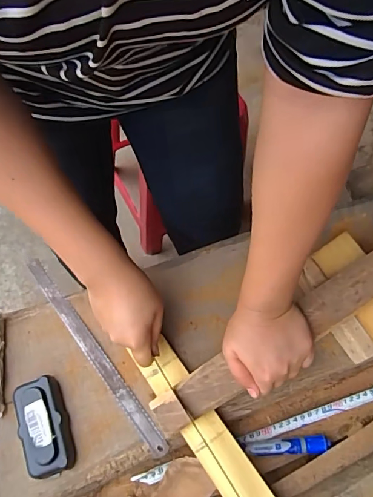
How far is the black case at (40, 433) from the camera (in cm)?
46.6
